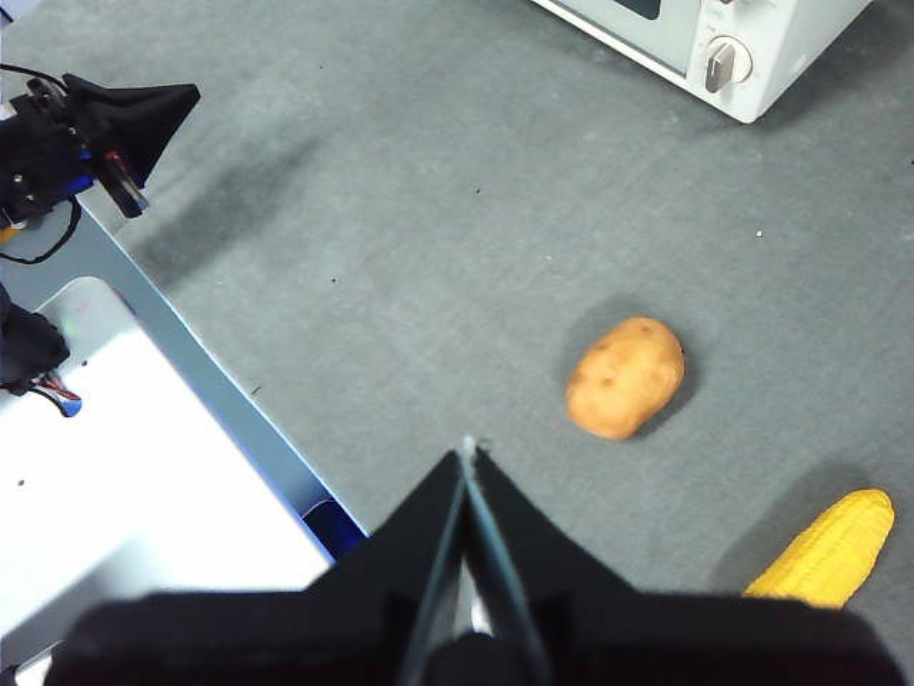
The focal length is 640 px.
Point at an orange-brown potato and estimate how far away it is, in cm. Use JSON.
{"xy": [630, 372], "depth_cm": 41.8}
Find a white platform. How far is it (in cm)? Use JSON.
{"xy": [137, 499], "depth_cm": 49.3}
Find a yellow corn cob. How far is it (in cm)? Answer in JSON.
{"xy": [830, 560], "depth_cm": 37.5}
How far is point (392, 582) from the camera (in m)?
0.08
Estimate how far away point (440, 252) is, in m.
0.54
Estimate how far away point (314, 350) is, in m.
0.52
